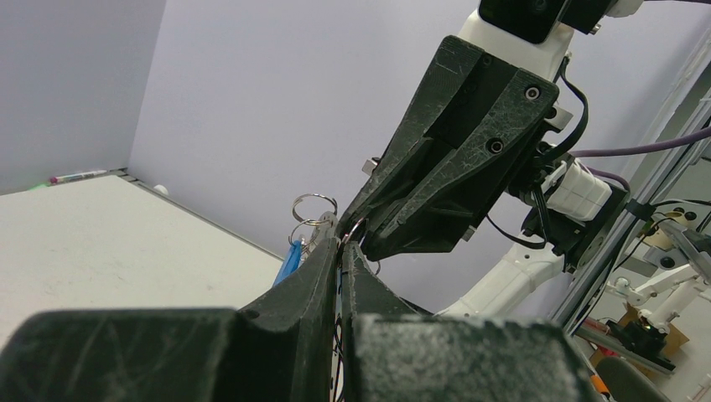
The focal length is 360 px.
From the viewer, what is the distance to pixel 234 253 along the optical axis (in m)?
0.733

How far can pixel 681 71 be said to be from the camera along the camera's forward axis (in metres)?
0.626

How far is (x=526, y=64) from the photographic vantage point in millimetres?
184

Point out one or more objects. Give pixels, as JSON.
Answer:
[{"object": "blue key tag", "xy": [290, 261]}]

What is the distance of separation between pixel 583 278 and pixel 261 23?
822mm

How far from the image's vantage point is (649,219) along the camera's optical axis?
0.625 metres

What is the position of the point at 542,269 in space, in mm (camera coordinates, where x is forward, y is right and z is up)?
(482, 252, -85)

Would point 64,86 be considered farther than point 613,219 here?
Yes

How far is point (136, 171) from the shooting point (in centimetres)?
90.6

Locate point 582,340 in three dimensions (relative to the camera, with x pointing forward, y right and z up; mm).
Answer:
(1166, 743, -438)

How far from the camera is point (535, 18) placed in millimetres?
175

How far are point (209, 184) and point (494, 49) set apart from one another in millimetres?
800

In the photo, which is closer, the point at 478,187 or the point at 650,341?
the point at 478,187

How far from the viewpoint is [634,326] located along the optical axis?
1.194 meters

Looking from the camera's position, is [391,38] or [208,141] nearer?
[391,38]

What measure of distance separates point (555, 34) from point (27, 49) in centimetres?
76.2

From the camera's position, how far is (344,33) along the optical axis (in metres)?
0.721

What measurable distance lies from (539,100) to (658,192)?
2.069 feet
